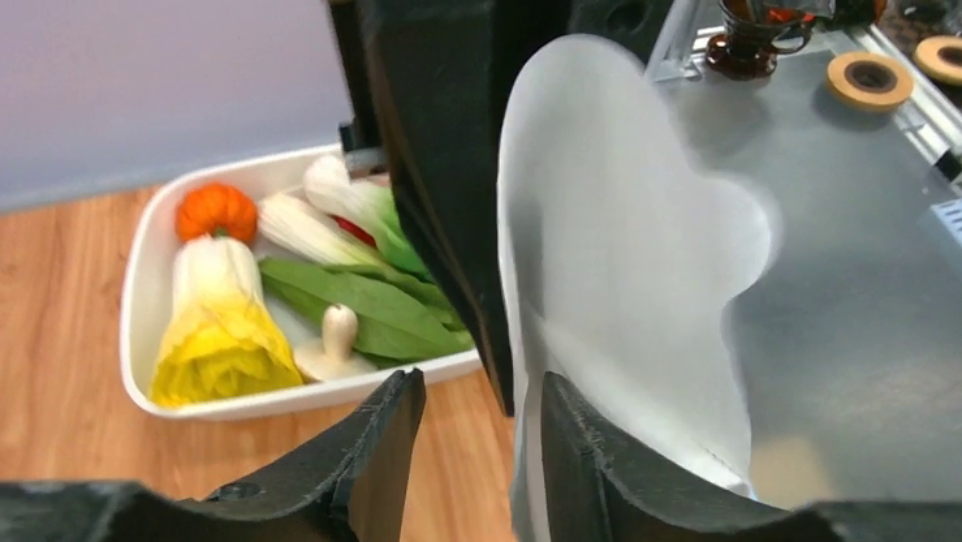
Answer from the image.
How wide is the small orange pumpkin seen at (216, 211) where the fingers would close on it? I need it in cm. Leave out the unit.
5.4
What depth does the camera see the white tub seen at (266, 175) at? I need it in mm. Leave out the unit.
595
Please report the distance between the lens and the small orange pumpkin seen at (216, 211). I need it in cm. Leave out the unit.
56.3
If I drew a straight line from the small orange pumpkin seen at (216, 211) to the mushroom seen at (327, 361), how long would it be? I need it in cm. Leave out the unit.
20.4
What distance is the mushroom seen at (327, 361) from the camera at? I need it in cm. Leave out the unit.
50.1
